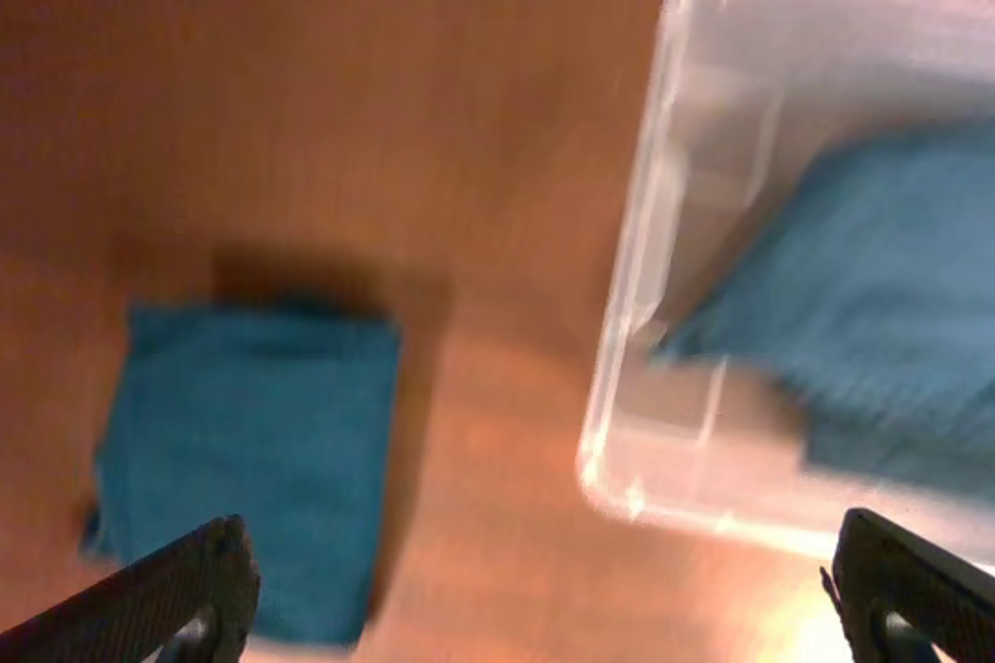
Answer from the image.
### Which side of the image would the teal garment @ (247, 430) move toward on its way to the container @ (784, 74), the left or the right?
right

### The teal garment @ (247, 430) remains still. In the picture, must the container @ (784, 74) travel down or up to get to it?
down

